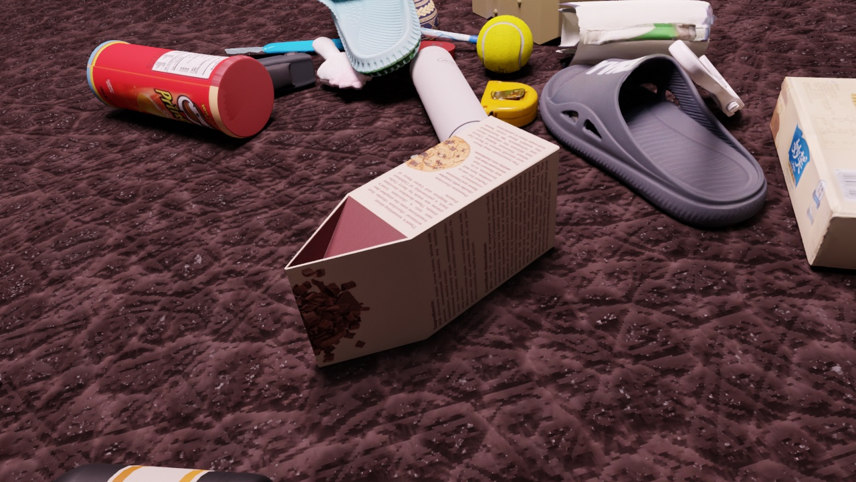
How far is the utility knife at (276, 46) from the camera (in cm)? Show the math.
Edges: (225, 50), (342, 45)
Actual span across the view ≈ 16.1 cm
Apparent span = √((342 - 225)² + (50 - 45)²) = 117 px
Focal length ≈ 610 px
Distance = focal length · actual span / apparent span = 610 · 16.1 / 117 = 83.9 cm
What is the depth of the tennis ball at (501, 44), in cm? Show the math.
Edges: (505, 14), (505, 73)
Actual span across the view ≈ 6.9 cm
Apparent span = 73 - 14 = 59 px
Distance = focal length · actual span / apparent span = 610 · 6.9 / 59 = 71.3 cm
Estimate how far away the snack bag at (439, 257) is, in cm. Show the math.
Edges: (299, 312), (558, 167)
Actual span across the view ≈ 21.4 cm
Apparent span = √((558 - 299)² + (312 - 167)²) = 297 px
Distance = focal length · actual span / apparent span = 610 · 21.4 / 297 = 44.0 cm
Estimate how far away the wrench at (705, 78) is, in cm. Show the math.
Edges: (676, 40), (735, 112)
Actual span across the view ≈ 7.8 cm
Apparent span = √((735 - 676)² + (112 - 40)²) = 93 px
Distance = focal length · actual span / apparent span = 610 · 7.8 / 93 = 51.2 cm
